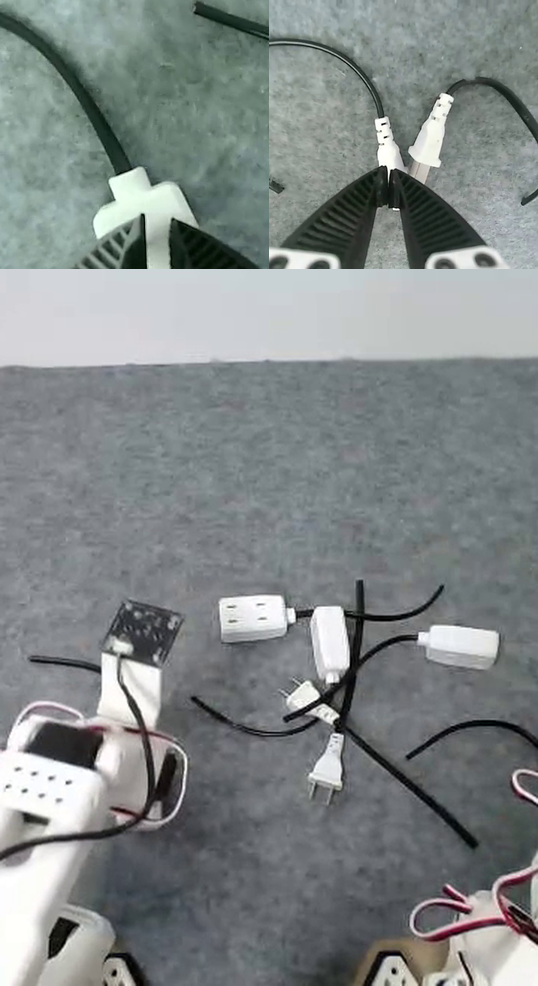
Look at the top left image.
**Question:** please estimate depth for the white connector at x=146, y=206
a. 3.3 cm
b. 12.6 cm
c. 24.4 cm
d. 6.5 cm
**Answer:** b.

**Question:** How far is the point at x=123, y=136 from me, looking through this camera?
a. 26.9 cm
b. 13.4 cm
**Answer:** b.

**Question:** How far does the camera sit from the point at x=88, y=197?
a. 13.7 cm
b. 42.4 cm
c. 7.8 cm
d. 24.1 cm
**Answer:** a.

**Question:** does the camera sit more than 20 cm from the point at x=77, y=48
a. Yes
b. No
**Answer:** b.

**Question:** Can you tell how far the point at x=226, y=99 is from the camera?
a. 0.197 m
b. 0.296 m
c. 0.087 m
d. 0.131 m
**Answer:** d.

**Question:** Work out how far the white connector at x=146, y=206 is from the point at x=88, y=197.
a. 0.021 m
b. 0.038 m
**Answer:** a.

